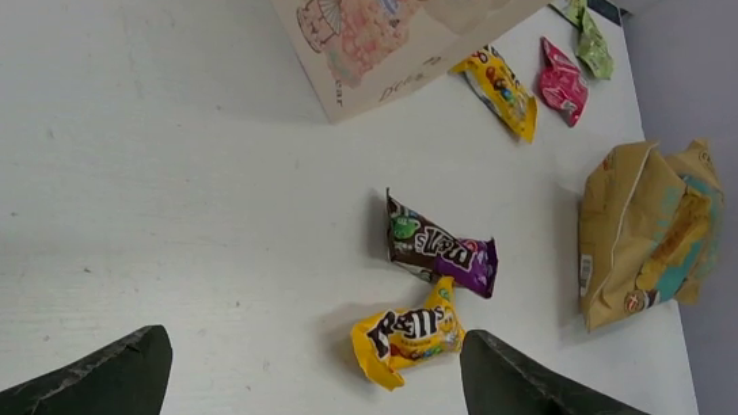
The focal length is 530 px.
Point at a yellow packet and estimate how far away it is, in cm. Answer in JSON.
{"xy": [394, 339], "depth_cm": 39.1}
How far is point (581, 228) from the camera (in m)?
0.593
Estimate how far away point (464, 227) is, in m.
0.500
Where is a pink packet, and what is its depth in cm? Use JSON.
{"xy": [563, 86], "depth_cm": 62.6}
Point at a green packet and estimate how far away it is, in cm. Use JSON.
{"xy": [593, 52], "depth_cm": 69.4}
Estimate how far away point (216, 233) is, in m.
0.354
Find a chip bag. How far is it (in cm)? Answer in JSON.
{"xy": [650, 213], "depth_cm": 52.1}
